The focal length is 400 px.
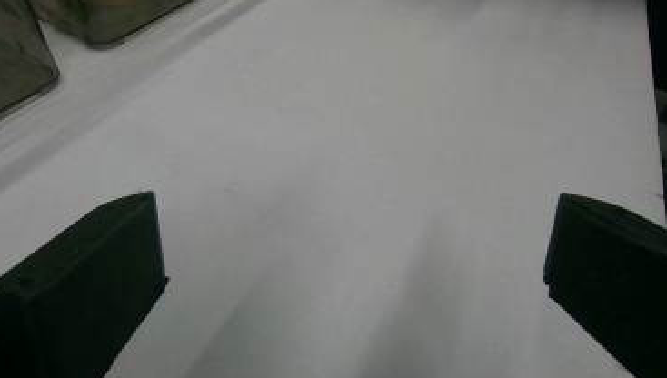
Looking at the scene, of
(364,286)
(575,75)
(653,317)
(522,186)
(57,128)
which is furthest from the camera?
(575,75)

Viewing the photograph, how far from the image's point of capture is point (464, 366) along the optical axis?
0.12 m

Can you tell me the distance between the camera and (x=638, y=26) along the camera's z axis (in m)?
0.30

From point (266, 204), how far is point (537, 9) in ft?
0.88

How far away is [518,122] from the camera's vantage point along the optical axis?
0.20m

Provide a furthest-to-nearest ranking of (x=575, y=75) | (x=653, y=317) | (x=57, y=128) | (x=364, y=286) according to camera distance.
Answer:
(x=575, y=75), (x=57, y=128), (x=364, y=286), (x=653, y=317)

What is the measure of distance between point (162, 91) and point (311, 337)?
129 mm

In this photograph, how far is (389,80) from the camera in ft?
0.69

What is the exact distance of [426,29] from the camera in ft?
0.82

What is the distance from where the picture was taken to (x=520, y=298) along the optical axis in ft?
0.46

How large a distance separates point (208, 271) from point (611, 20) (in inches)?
13.42

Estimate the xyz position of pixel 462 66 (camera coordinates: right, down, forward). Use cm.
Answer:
(7.5, -7.1, 23.0)

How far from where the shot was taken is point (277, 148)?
0.17 meters

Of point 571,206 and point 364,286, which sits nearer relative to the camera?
point 571,206

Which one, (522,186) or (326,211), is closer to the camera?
(326,211)

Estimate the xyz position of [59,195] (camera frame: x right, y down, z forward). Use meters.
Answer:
(-0.098, 0.002, 0.136)

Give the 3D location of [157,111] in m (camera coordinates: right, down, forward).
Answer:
(-0.078, -0.034, 0.169)

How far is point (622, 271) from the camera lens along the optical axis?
0.224ft

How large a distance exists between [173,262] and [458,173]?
0.398 ft

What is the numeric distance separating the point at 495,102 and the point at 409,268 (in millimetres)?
119

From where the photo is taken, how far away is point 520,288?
144 millimetres

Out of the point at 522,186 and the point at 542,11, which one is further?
the point at 542,11

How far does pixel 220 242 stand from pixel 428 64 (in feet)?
0.52
